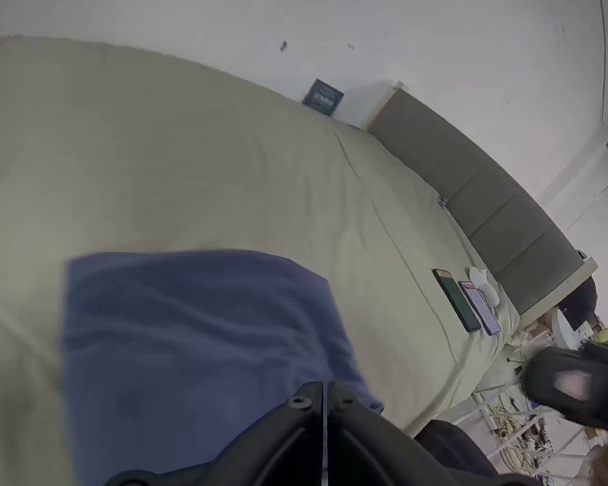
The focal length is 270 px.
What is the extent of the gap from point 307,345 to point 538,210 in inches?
34.89

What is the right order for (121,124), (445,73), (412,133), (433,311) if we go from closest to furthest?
(121,124) < (433,311) < (412,133) < (445,73)

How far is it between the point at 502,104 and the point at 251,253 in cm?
220.8

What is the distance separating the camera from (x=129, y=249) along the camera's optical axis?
0.211m

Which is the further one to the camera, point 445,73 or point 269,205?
point 445,73

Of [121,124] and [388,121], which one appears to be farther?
[388,121]

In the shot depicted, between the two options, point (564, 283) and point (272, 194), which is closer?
point (272, 194)

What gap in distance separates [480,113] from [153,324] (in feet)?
7.002

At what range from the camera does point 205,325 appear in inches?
7.61

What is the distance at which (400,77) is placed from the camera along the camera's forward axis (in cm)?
119.1

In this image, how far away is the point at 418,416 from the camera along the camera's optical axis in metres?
0.261

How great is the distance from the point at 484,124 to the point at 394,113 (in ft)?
3.424

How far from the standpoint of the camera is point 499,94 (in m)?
1.403

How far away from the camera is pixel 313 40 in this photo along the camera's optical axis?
3.105 ft

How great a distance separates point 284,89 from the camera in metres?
1.096

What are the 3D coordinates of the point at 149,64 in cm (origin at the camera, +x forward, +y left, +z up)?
(55.9, 42.7, 49.2)

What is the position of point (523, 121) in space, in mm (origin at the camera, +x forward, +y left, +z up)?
(1648, -1838, 1118)

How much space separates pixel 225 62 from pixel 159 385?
1137 mm

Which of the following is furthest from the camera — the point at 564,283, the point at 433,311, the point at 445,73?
the point at 445,73

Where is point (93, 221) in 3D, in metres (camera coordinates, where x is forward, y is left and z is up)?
(0.205, 0.198, 0.024)

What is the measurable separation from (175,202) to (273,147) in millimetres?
294

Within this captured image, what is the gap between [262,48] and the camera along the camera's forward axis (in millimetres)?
914

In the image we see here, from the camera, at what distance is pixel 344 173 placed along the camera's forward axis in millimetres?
635
